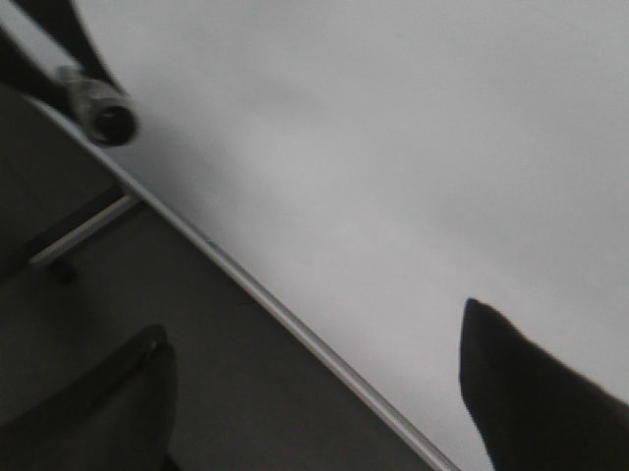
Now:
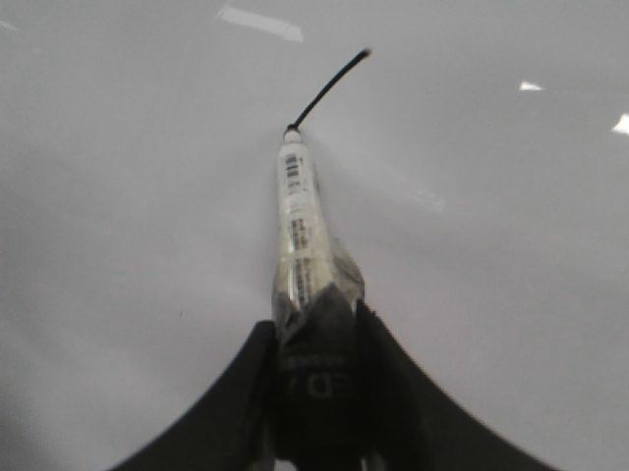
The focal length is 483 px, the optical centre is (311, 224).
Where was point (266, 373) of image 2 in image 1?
on the gripper
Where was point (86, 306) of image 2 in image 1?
[323, 32]
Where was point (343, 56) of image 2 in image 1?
out of view
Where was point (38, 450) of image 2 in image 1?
[247, 164]
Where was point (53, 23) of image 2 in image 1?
out of view
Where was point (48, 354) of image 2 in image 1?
[277, 78]
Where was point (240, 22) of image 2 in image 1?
out of view
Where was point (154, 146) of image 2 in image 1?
out of view
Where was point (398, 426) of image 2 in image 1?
on the gripper
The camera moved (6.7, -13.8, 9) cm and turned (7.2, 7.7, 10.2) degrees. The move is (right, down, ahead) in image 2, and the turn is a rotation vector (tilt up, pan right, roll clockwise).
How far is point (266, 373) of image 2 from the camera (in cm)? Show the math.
In image 1: it moves with the camera, so can't triangulate
Depth by eye ≈ 9.2 cm
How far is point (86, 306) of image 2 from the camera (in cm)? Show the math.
In image 1: (323, 32)
Lens distortion: small
Without the rotation = (323, 32) rotated by (-7.2, -7.7, -10.2) degrees = (231, 104)
Shift in y = 104 - 306 = -202 px
Pixels from centre = 104 - 224 = -120 px
Depth = (focal length · move down - pixels from centre · move ahead) / shift = (483 · (-13.8) - (-120) · 9) / (-202) = (-6665.4 - (-1080)) / (-202) = -5585.4 / (-202) = 27.7 cm
